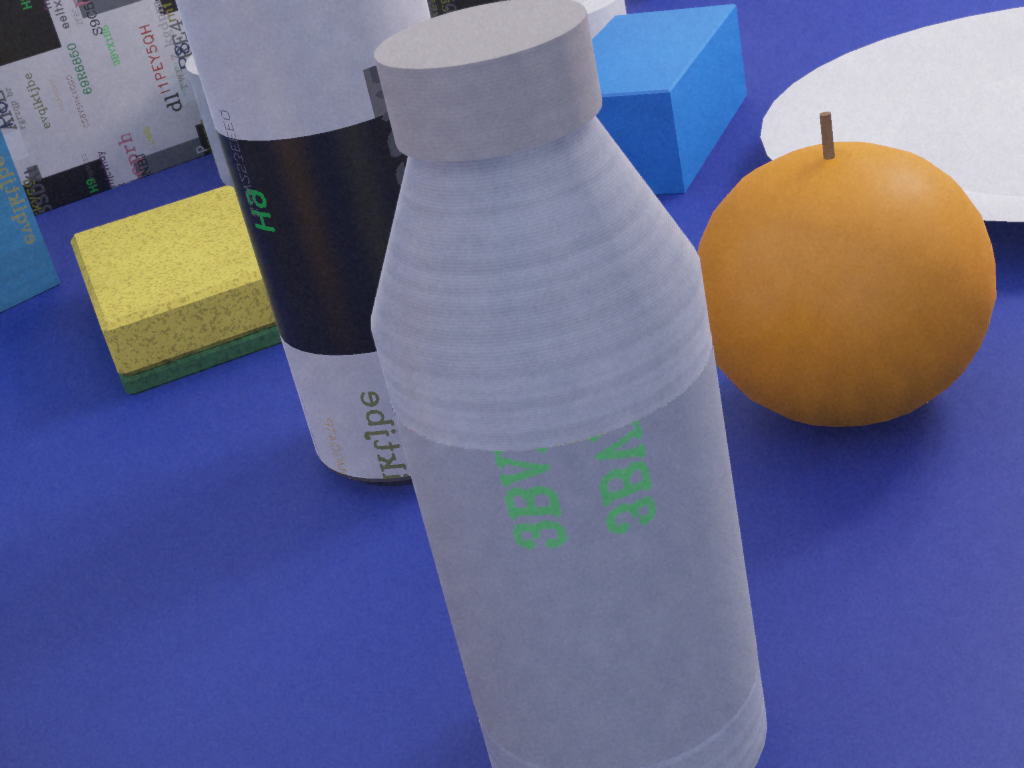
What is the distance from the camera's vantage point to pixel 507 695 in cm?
22.6

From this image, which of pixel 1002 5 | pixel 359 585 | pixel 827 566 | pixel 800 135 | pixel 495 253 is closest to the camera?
pixel 495 253

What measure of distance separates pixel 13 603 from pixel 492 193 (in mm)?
200

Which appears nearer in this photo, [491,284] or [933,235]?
[491,284]

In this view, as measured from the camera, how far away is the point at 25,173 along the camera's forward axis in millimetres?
580

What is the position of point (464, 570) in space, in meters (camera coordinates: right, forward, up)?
(-0.007, 0.216, -0.029)

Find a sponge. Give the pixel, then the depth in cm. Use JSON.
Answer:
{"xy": [176, 289], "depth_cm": 41.9}

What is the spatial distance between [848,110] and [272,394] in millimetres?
221

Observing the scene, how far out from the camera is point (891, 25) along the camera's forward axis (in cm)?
58.5

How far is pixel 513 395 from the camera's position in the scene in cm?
19.3

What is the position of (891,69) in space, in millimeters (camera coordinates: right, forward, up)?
(136, 502, 113)

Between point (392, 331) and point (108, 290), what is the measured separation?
0.827 ft

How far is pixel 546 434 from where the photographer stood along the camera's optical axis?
0.20 meters

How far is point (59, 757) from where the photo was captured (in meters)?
0.28

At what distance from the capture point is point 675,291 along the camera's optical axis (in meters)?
0.20

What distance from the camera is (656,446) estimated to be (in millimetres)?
202

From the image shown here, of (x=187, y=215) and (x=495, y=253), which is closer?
(x=495, y=253)

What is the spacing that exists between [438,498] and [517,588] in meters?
0.02
